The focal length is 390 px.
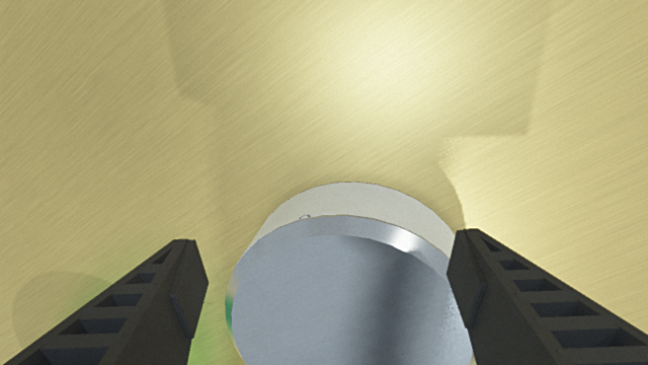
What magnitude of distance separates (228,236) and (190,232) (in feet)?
0.05

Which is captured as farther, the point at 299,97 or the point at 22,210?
the point at 22,210

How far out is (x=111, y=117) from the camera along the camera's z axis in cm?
14.8

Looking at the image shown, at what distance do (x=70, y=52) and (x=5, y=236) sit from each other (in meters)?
0.10

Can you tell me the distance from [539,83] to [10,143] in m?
0.20

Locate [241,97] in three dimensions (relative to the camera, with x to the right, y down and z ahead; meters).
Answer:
(-0.029, -0.030, 0.136)

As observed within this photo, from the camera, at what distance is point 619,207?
12.8 cm

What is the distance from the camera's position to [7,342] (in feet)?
0.69

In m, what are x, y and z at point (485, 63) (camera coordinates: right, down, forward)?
(0.050, -0.036, 0.119)

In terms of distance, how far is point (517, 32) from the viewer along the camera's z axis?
11.4 cm

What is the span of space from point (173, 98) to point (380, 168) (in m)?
0.08

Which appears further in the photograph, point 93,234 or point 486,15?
point 93,234

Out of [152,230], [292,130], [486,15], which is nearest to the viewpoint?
[486,15]

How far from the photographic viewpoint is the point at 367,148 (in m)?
0.14

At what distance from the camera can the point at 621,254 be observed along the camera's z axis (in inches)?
5.27

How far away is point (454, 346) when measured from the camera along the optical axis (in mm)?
117

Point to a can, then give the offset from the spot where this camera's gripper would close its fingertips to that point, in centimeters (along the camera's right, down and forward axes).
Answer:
(347, 283), offset (0.6, 1.2, 1.9)

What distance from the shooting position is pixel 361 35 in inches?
4.79
